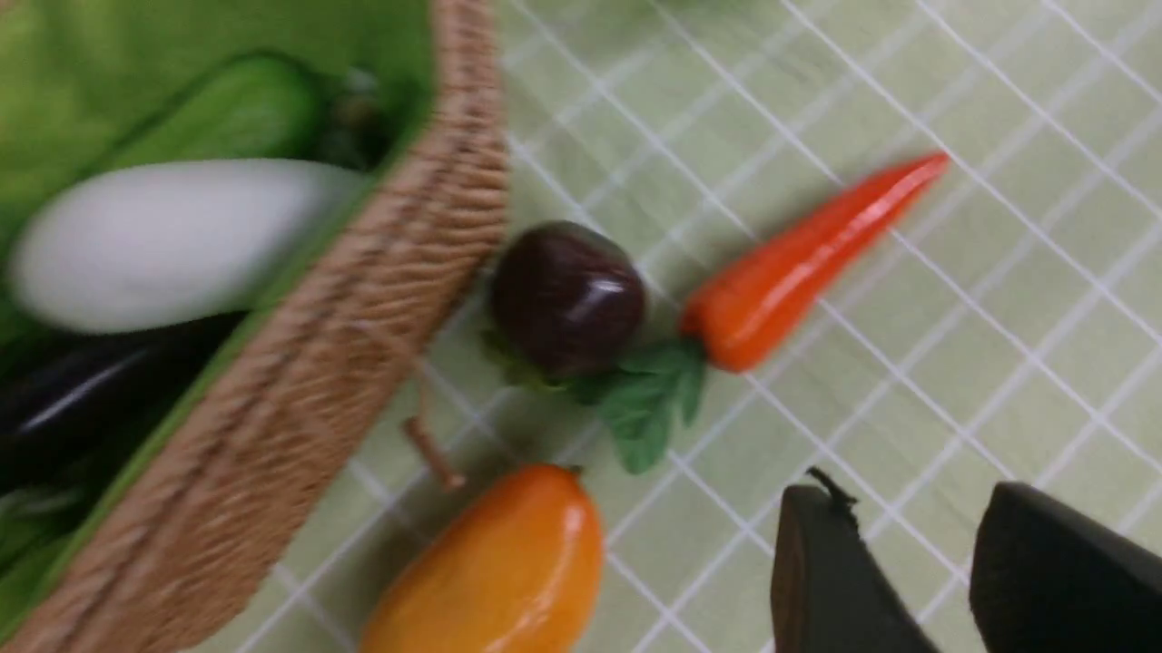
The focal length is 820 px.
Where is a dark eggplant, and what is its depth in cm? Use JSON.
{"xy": [81, 398], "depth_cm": 29.2}
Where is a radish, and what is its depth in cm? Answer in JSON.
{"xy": [162, 240], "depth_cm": 25.6}
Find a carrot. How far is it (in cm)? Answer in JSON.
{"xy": [798, 263], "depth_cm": 34.5}
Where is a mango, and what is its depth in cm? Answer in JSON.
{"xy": [498, 571], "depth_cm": 28.7}
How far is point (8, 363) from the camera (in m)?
0.311
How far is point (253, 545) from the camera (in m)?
0.305
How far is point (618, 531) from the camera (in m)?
0.346
